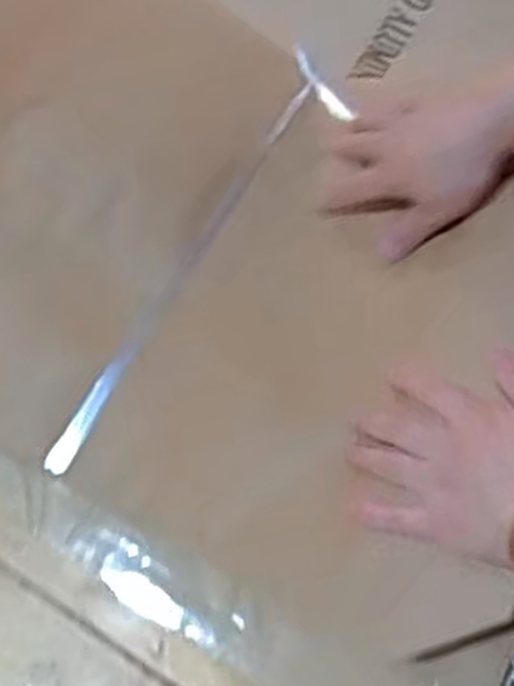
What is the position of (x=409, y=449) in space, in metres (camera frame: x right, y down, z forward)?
(0.083, 0.057, 0.532)

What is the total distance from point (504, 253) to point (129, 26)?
347 millimetres

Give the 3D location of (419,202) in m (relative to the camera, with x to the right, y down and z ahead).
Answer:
(0.098, -0.085, 0.582)

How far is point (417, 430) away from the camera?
53.3cm

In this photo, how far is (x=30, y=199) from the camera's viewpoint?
0.681 metres

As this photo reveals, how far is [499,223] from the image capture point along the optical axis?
1.882ft

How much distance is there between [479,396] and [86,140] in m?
0.341

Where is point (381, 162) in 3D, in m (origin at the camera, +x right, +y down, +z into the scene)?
(0.079, -0.114, 0.606)

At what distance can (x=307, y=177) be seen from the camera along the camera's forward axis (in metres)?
0.681

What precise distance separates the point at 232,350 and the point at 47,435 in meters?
0.151

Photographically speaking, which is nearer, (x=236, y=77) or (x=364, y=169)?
(x=364, y=169)

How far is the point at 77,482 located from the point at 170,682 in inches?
5.59

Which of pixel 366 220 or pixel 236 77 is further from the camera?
pixel 236 77

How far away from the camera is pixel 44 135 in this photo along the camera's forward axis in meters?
0.680

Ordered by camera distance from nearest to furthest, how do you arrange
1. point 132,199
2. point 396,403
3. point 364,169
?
point 396,403 < point 364,169 < point 132,199

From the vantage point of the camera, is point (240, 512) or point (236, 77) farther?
point (236, 77)

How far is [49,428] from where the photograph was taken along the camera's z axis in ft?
2.258

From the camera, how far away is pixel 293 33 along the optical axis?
2.542 ft

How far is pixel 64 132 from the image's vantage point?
0.688m

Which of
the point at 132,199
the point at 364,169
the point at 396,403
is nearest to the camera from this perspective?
the point at 396,403

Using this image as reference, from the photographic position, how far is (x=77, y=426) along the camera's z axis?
665 mm

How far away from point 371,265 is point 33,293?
0.794 ft

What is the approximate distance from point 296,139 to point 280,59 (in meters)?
0.091
